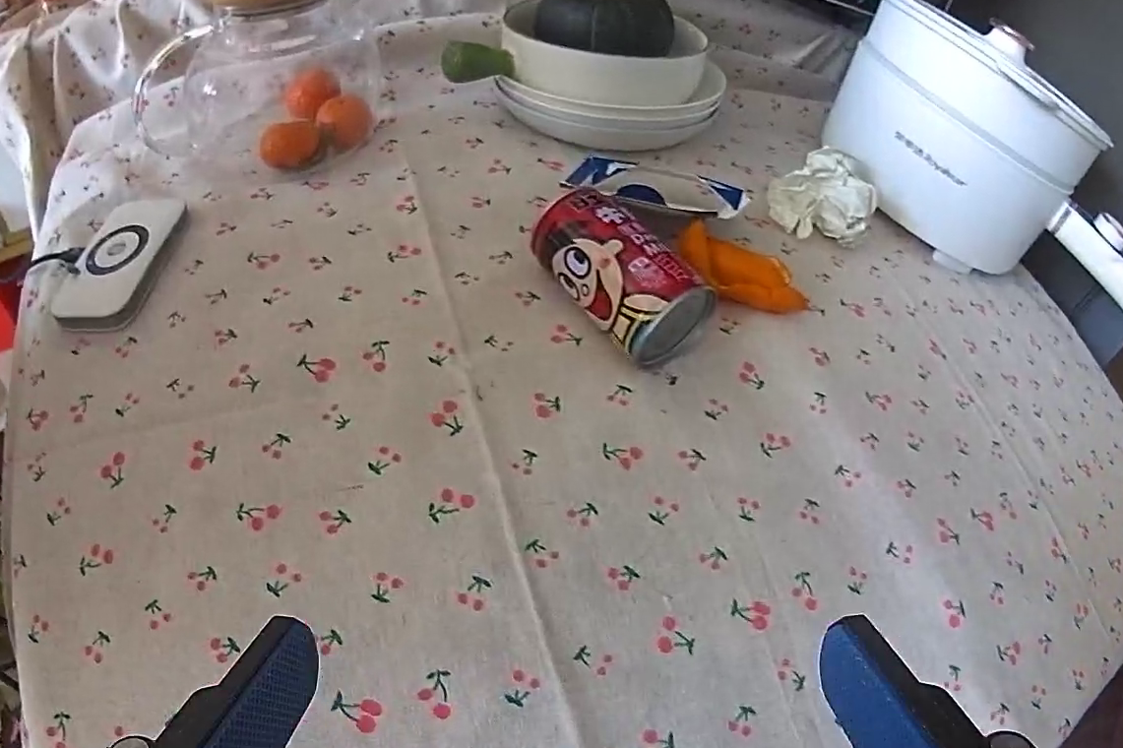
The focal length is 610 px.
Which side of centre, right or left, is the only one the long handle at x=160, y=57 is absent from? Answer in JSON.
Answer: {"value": "right"}
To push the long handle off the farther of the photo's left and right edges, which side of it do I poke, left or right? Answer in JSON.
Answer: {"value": "left"}
